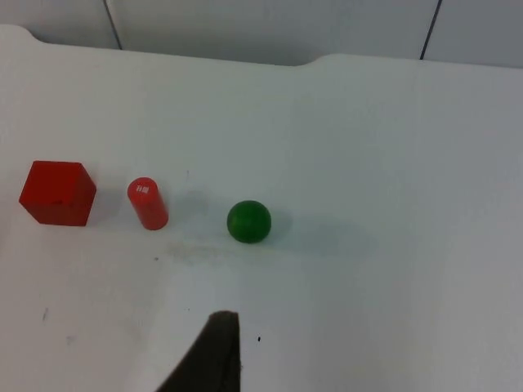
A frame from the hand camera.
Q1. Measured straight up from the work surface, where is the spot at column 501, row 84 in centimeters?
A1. 0.0 cm.

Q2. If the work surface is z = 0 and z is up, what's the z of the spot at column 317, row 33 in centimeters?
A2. 3.0 cm.

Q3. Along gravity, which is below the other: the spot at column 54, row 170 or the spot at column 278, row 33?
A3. The spot at column 278, row 33.

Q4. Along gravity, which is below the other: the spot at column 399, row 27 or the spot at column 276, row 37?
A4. The spot at column 276, row 37.

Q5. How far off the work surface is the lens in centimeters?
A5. 45.7 cm.

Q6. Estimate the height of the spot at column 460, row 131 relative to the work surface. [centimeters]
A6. 0.0 cm.

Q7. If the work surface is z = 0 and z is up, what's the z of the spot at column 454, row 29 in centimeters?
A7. 5.1 cm.

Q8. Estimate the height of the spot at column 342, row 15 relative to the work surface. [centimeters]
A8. 6.0 cm.

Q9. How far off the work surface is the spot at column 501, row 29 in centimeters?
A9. 5.6 cm.

